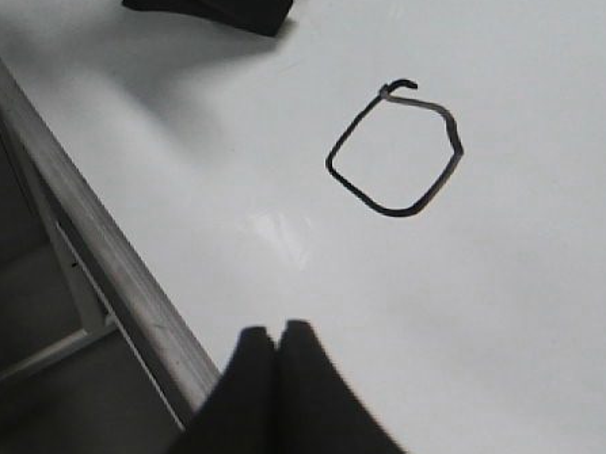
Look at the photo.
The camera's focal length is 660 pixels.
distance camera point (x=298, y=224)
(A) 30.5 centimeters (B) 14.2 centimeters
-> A
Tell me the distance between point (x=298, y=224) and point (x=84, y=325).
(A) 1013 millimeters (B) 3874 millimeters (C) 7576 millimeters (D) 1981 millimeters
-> A
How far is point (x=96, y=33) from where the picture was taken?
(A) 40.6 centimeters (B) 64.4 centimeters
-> A
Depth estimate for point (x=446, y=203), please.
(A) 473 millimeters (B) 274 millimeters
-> B
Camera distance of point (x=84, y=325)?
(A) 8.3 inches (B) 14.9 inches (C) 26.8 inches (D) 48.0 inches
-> D
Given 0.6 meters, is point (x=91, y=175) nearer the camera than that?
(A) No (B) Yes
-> B
